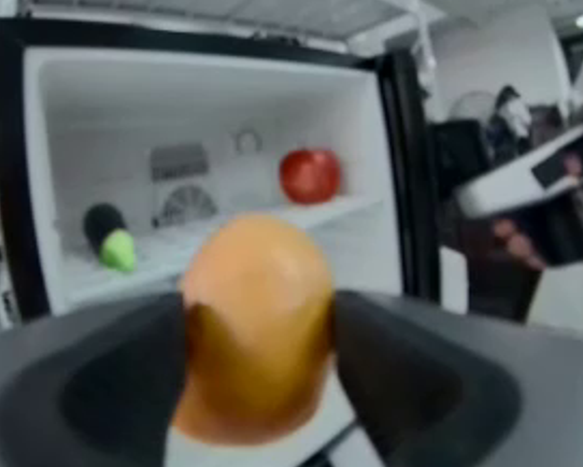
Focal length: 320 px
The orange-yellow fruit at pixel (254,326) closer than 5 centimeters to the lens? -> no
How far from the camera would you say the red tomato at pixel (313,175) is in centimetres? -> 37.4 centimeters
How far is point (259,351) from where the picture was taken in centimetres? -> 10.3 centimeters
What's the 3D distance point (22,158) to the orange-yellow fruit at pixel (254,326) in centimetres? -> 16.5 centimeters
What depth would a depth sensor at the camera report for point (470,74) in centimetres? -> 399.2 centimeters
Give me the range from the camera to point (67,171). Use centimetres. -> 32.3 centimeters
Which is nearer to us in this shot, point (39,1) or point (470,33)? -> point (39,1)
i need the depth for point (190,328)
Use centimetres. -> 10.7 centimeters
